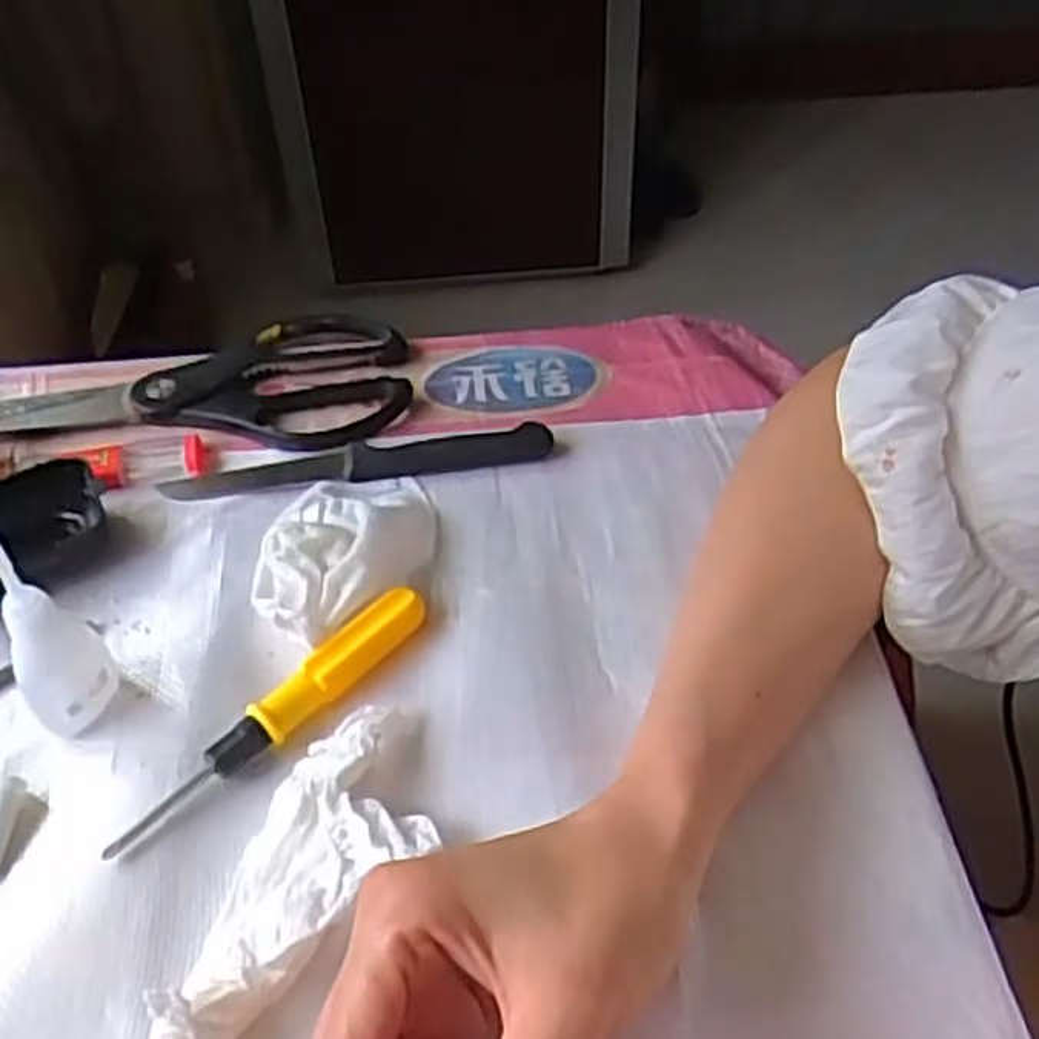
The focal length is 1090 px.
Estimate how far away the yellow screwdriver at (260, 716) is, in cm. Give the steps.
Edge pixels: (111, 860), (420, 595)
Real size parallel to the image plane ~ 15.1 cm
Size in the image = sqrt((420 - 111)**2 + (860 - 595)**2) = 407 px
Depth = focal length * real size / size in the image = 1090 * 15.1 / 407 = 40.4 cm
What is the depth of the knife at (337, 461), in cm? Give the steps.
Edge pixels: (157, 489), (554, 438)
Real size parallel to the image plane ~ 18.3 cm
Size in the image = sqrt((554 - 157)**2 + (489 - 438)**2) = 400 px
Depth = focal length * real size / size in the image = 1090 * 18.3 / 400 = 49.9 cm
